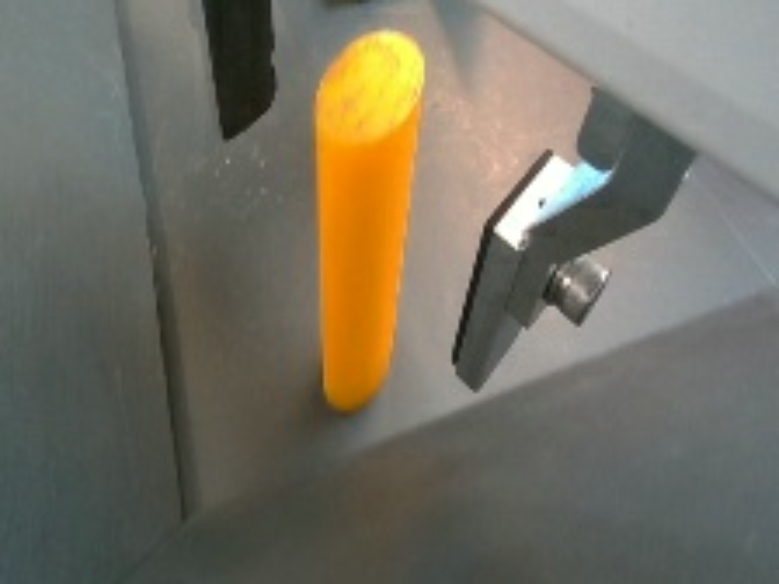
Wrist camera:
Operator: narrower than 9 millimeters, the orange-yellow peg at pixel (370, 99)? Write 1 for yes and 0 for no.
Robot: 0
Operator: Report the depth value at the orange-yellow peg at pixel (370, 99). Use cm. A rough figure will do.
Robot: 13 centimeters.
